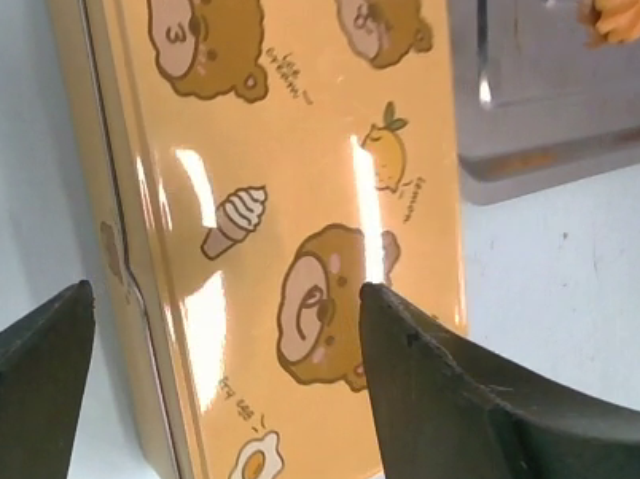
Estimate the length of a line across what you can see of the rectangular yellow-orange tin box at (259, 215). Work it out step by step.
True size ~ 12.1 cm
Edge pixels: (96, 229), (458, 199)
Size in the image = sqrt((458 - 96)**2 + (229 - 199)**2) = 363 px
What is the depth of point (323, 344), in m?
0.192
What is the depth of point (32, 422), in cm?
10.5
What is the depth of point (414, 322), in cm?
11.4
